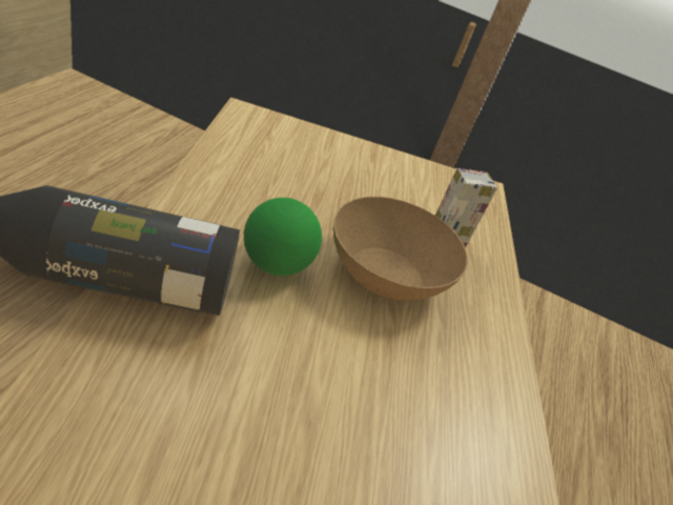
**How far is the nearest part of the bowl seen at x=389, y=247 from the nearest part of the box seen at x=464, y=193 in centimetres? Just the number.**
1.1

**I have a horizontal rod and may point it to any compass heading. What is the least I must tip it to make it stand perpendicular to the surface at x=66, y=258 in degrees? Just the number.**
17

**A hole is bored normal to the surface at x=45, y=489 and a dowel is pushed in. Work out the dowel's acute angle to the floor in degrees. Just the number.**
90

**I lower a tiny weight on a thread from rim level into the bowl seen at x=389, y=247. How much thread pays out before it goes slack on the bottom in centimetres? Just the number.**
4.2

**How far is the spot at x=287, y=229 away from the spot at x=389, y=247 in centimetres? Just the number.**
14.5

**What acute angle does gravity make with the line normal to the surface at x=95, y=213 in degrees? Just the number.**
10

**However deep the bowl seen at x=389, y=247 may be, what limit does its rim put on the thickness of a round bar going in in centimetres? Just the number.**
12.3

